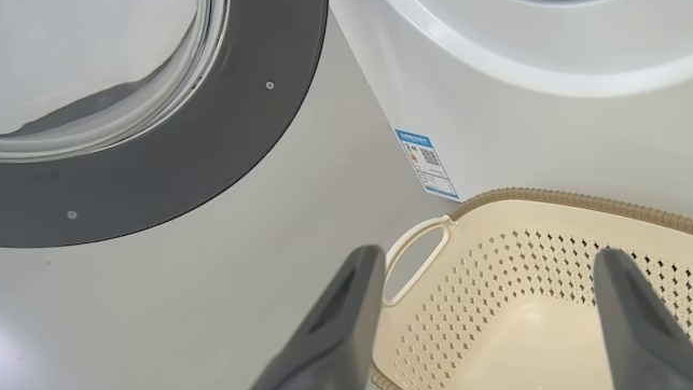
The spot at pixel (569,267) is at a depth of 457 mm.
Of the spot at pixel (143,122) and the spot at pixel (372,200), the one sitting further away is the spot at pixel (372,200).
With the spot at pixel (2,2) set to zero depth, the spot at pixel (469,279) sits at 81 mm.
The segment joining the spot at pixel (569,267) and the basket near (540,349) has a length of 83 mm.
